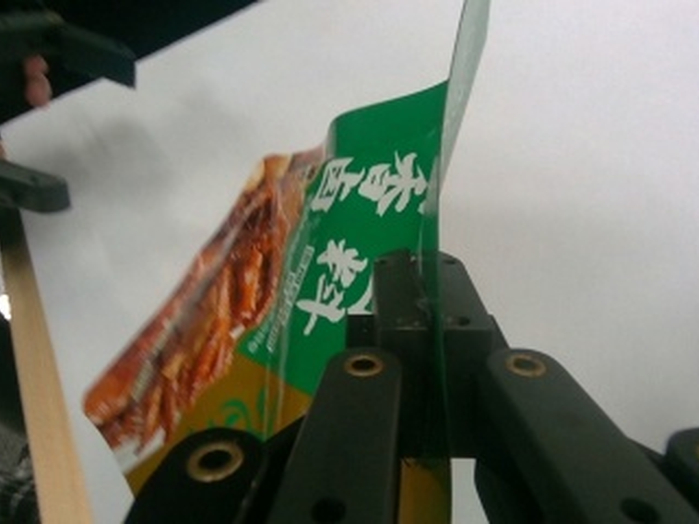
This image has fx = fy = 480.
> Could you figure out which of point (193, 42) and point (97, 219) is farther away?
Of point (193, 42) and point (97, 219), the more remote from the camera is point (193, 42).
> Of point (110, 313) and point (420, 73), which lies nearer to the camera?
The nearer to the camera, of point (110, 313) and point (420, 73), is point (110, 313).
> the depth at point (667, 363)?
The range from the camera to point (667, 363) is 17 cm.
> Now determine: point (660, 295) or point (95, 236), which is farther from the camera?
Comparing point (95, 236) and point (660, 295), the more distant object is point (95, 236).
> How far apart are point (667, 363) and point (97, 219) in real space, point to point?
The Euclidean distance from point (667, 363) to point (97, 219) measures 31 cm.
